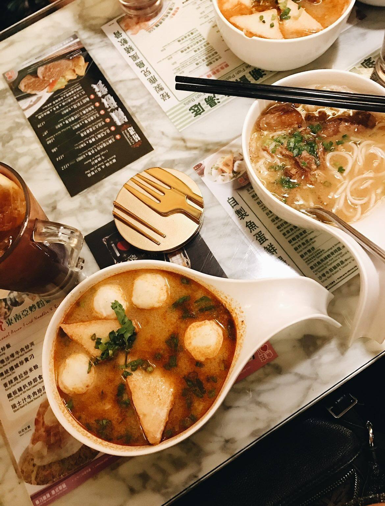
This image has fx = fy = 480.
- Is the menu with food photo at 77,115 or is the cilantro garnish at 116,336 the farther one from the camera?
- the menu with food photo
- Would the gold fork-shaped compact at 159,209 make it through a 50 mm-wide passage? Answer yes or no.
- no
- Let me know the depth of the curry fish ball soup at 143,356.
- 364 mm
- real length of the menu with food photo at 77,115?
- 140 mm
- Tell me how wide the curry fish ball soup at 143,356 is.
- 141 mm
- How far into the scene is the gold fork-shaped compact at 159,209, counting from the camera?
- 420 mm
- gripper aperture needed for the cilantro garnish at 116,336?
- 30 mm
